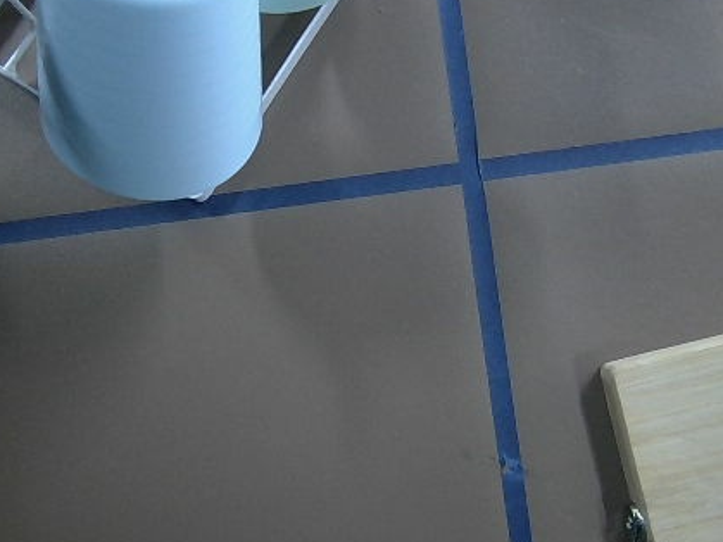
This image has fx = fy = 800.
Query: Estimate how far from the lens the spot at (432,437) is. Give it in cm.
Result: The camera is 35.7 centimetres from the spot at (432,437).
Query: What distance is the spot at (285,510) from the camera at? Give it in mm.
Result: It's 354 millimetres away.
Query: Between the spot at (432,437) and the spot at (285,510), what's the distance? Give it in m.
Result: They're about 0.073 metres apart.
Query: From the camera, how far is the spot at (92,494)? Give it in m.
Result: That's 0.354 metres.
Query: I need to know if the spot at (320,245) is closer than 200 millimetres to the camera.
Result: nope
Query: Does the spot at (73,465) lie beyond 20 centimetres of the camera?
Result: yep
